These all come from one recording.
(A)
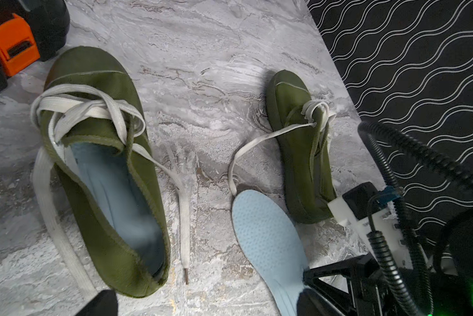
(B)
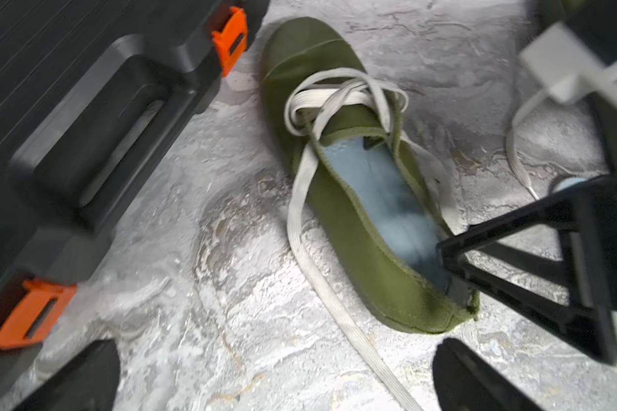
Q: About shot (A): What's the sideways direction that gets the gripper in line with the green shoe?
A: left
